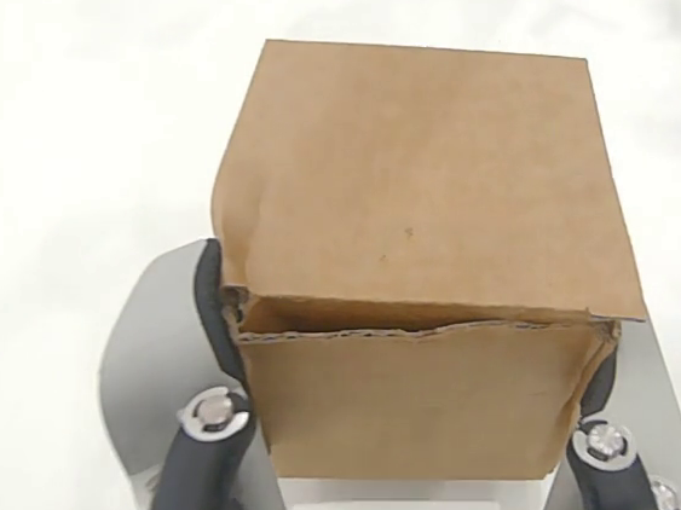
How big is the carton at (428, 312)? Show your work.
Actual size ≈ 10.4 cm
Edge pixels: (428, 48), (428, 479)
Size in pixels = 479 − 48 = 431 px
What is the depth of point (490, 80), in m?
0.134
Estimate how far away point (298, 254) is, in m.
0.106
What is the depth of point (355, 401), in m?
0.117
